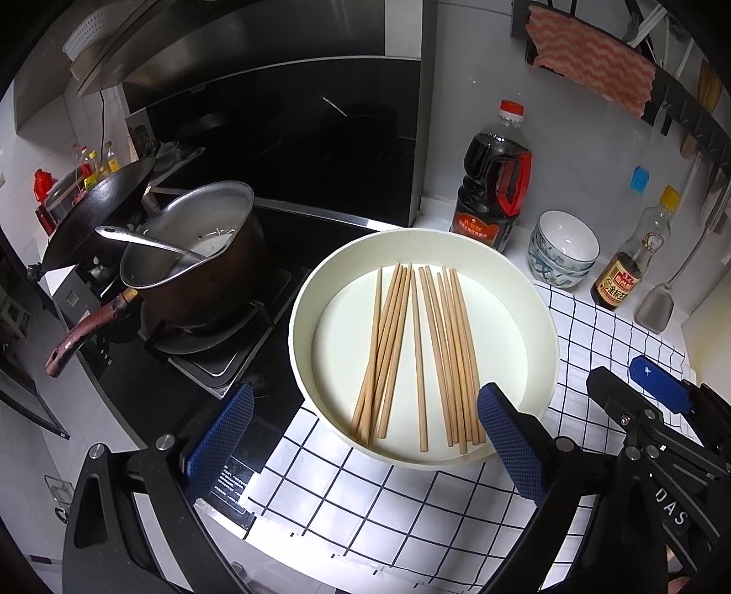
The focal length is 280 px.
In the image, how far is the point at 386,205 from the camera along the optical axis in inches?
17.75

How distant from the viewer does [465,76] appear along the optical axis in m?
0.294

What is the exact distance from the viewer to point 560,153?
12.33 inches

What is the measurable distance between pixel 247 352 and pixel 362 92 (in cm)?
38.6

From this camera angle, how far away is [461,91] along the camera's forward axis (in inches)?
12.47

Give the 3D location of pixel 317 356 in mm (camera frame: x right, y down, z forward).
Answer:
(-54, 57, 312)

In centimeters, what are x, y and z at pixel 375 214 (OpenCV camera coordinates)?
(1.7, -16.1, 47.6)

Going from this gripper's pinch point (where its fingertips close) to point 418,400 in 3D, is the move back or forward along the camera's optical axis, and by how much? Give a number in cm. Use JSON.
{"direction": "forward", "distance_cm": 14.9}

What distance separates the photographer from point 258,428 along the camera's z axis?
0.918 ft

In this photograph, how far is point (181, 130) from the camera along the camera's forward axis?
1.555 feet

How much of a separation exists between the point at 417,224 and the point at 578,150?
12.86 inches

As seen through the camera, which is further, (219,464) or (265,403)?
(265,403)

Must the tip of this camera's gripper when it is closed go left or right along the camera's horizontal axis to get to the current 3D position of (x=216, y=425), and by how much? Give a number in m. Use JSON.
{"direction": "left", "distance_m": 0.048}

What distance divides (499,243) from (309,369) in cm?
32.6

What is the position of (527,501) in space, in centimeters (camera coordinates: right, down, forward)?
(18.1, 21.9, 21.8)

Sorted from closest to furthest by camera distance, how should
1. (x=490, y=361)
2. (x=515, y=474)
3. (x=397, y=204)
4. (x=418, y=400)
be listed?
(x=515, y=474) → (x=418, y=400) → (x=490, y=361) → (x=397, y=204)

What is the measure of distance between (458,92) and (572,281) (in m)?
0.340

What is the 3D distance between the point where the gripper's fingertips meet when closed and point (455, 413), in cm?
18.3

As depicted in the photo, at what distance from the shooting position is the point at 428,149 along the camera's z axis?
422 mm

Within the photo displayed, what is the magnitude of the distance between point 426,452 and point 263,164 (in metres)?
0.553

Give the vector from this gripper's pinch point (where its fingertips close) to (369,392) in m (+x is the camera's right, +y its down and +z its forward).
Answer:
(0.005, 0.054, 0.147)

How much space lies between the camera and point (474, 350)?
312mm

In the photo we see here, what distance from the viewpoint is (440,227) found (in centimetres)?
49.0

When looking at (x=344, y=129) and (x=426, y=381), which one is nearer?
(x=426, y=381)

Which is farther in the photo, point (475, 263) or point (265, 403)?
point (475, 263)

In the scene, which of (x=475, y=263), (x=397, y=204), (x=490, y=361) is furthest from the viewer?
(x=397, y=204)

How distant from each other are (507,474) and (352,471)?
173 millimetres
